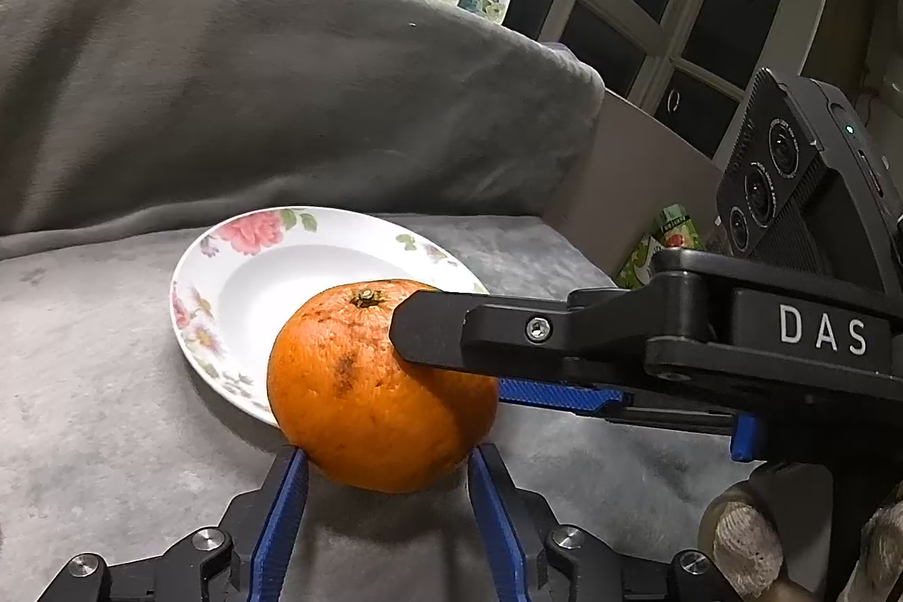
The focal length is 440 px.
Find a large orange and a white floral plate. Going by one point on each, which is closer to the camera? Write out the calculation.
Large orange: at (383, 423), depth ≈ 10.9 cm
White floral plate: at (256, 266), depth ≈ 24.4 cm
Depths: 10.9 < 24.4
Closer to the camera: large orange
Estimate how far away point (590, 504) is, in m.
0.197
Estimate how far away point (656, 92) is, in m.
1.466
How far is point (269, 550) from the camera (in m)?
0.079
